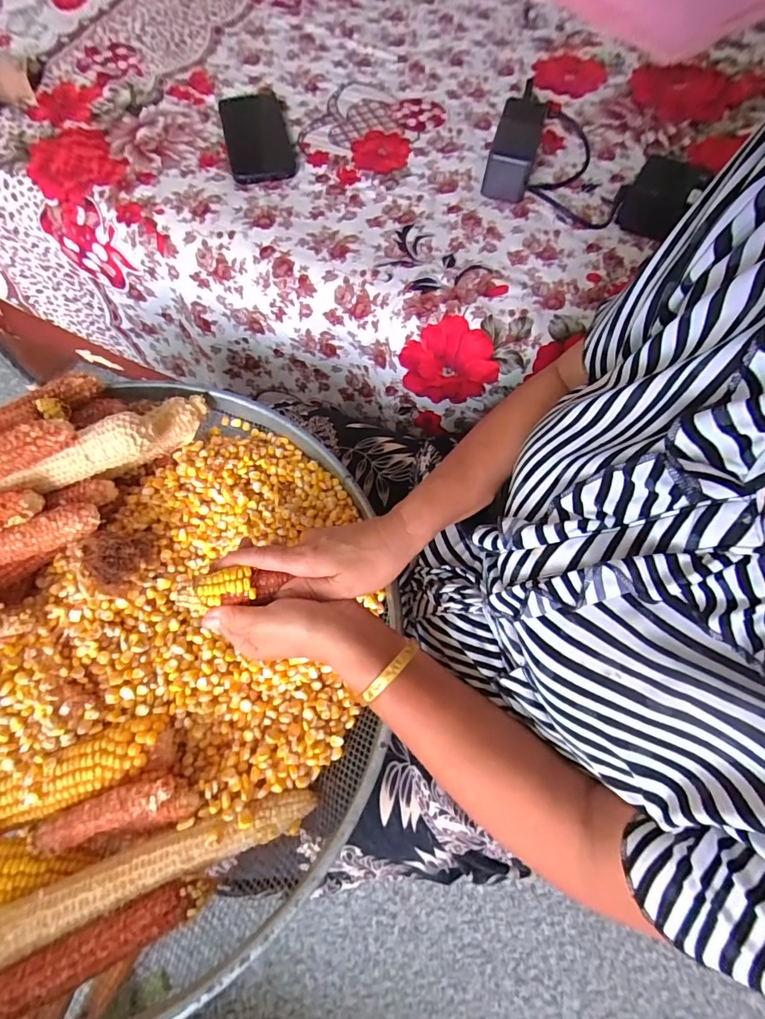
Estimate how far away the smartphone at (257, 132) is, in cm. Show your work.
Edge pixels: (249, 94), (267, 181)
Real size across the view ~ 11.8 cm
Size in the image = sqrt((267 - 249)**2 + (181 - 94)**2) = 89 px
Focal length ~ 450 px
Depth = focal length * real size / size in the image = 450 * 11.8 / 89 = 59.7 cm
